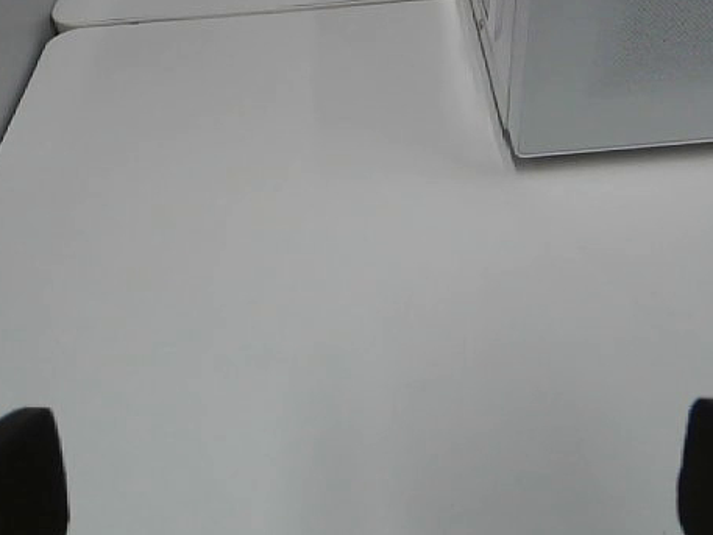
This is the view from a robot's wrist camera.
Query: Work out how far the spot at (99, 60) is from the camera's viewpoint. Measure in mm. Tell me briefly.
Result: The camera sees the spot at (99, 60) at a depth of 637 millimetres.
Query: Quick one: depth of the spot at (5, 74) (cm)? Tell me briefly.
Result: The spot at (5, 74) has a depth from the camera of 60.1 centimetres.
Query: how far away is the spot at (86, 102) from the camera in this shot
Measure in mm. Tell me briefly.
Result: The spot at (86, 102) lies at roughly 598 millimetres from the camera.
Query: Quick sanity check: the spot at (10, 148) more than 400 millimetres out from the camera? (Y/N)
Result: Y
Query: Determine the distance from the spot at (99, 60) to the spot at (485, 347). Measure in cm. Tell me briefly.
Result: The spot at (485, 347) lies at a distance from the spot at (99, 60) of about 41.8 centimetres.
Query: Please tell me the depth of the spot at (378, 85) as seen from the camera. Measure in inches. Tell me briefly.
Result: Relative to the camera, the spot at (378, 85) sits at a depth of 22.8 inches.
